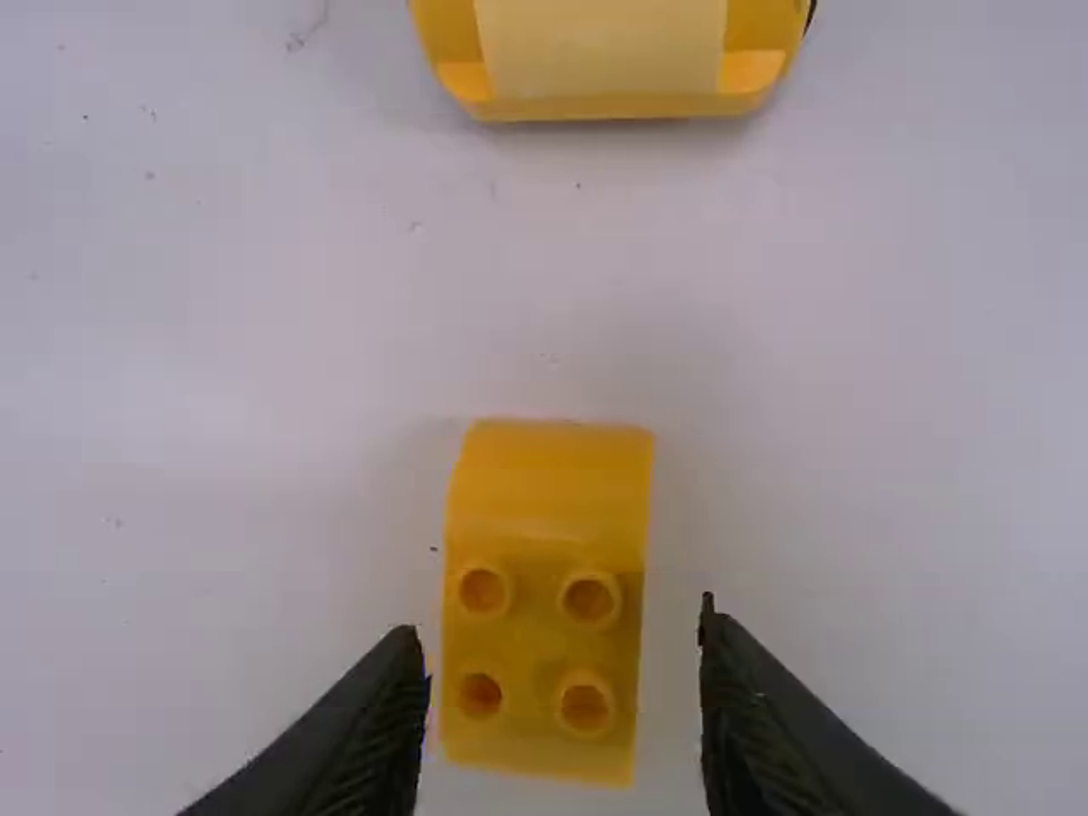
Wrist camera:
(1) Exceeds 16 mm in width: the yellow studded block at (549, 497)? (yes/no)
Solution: Yes.
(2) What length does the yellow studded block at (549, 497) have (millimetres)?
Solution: 55 mm.
